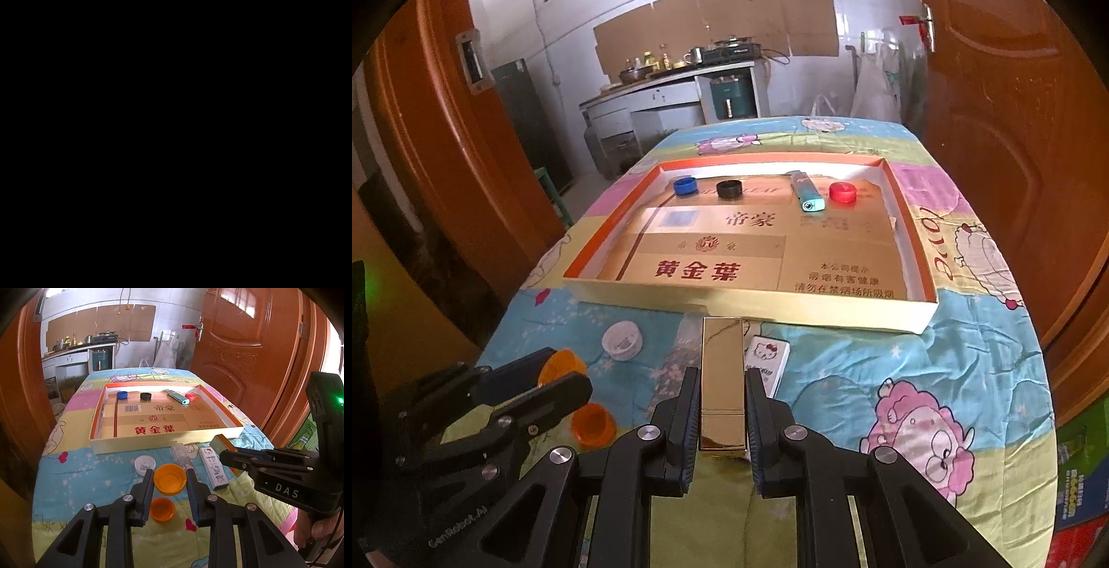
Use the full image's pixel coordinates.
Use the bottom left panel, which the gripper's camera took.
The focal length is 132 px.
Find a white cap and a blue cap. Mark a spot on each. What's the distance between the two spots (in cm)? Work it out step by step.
White cap: at (144, 464), depth ≈ 18.4 cm
Blue cap: at (122, 395), depth ≈ 31.2 cm
Offset across the image ≈ 17.4 cm
Depth offset = 31.2 - 18.4 = 12.8 cm
Distance = √(offset across the image² + depth offset²) = √(17.4² + 12.8²) = 21.6 cm
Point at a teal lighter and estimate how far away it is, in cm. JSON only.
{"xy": [178, 396], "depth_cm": 34.4}
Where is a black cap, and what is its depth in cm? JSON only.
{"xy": [145, 396], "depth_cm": 32.3}
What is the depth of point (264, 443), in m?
0.291
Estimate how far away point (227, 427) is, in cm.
30.5
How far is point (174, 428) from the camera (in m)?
0.268
